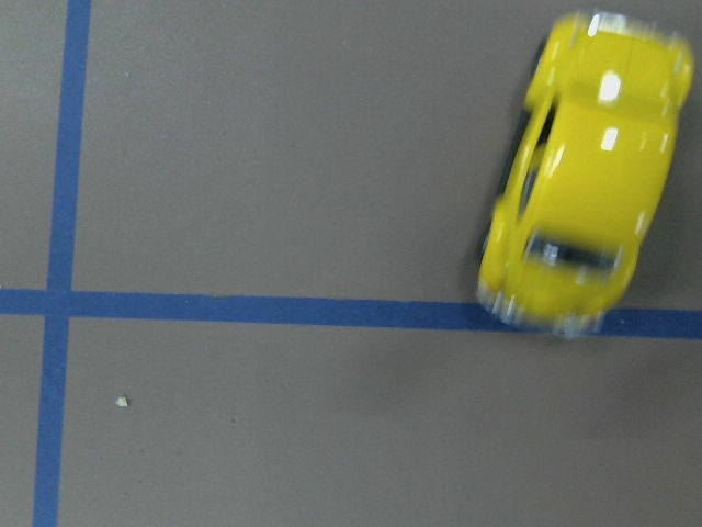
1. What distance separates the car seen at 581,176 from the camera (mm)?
The depth is 153 mm.
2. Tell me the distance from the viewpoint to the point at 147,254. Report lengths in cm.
19.8 cm from the camera.
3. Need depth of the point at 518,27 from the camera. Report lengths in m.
0.191 m, roughly.
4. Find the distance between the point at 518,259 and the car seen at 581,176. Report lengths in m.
Straight line: 0.031 m.
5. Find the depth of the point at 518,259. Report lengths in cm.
16.0 cm.
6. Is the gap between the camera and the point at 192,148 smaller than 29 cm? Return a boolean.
true
